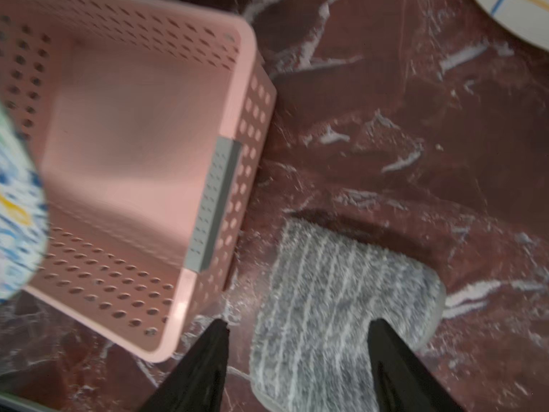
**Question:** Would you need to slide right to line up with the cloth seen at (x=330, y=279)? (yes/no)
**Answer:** Yes

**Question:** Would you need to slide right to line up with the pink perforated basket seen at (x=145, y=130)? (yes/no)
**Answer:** No

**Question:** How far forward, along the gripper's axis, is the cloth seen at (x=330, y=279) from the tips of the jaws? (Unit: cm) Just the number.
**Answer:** 7.1

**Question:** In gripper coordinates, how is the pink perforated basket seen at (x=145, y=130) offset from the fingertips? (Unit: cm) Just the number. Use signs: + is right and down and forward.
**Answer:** [-16.3, -2.8, 19.3]

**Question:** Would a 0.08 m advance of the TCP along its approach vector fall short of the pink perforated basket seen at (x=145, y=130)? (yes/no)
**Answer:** Yes

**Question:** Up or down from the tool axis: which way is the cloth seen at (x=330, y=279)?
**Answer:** down

